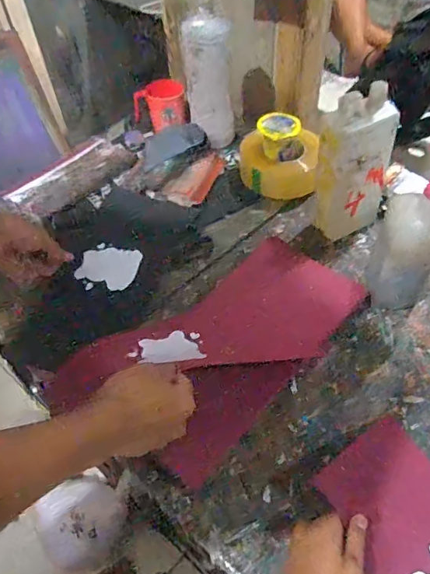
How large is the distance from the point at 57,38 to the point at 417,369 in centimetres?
162.4

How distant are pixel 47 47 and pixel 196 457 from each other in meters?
1.58

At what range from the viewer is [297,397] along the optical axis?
551mm

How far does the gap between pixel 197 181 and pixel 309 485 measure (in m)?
0.53

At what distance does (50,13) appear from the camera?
1.60 meters

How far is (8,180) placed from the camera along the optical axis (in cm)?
149.9

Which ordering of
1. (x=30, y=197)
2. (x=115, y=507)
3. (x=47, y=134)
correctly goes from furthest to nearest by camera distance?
(x=47, y=134) → (x=115, y=507) → (x=30, y=197)

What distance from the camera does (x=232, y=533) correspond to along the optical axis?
0.46 meters

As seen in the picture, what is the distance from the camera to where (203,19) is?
29.80 inches

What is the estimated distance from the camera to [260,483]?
49.2 centimetres

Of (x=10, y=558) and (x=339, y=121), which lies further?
(x=10, y=558)

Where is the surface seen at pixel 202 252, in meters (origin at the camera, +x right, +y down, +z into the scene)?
(-0.018, -0.052, 0.732)

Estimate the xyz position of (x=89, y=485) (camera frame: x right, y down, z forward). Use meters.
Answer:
(-0.282, 0.450, 1.007)

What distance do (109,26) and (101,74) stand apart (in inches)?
6.12

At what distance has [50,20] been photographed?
1.61 m

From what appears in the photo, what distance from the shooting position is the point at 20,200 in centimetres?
78.3

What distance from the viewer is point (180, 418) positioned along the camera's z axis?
1.757ft

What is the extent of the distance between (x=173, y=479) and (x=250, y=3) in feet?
2.63

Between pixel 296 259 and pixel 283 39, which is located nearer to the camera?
pixel 296 259

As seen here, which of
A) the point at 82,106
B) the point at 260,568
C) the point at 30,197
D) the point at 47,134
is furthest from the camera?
the point at 82,106

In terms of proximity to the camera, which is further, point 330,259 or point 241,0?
point 241,0

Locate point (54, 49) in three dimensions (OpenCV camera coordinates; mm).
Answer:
(-529, -785, 1650)

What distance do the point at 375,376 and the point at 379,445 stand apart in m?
0.09
